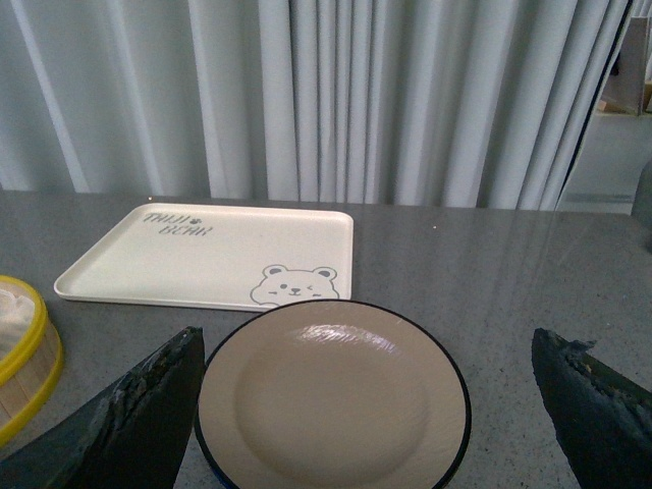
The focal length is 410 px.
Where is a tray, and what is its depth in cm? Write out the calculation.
Position in the image: (193, 260)
Edge pixels: (88, 250), (352, 264)
Size in pixels = √((352 - 88)² + (264 - 250)²) = 264 px
Physical size ≈ 37.7 cm
Distance from the camera = focal length × physical size / size in pixels = 410 × 37.7 / 264 = 58.5 cm
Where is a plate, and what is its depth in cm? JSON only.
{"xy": [331, 402], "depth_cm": 36.0}
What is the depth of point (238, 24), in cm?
62.1
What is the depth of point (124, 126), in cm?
72.8
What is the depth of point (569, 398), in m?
0.085
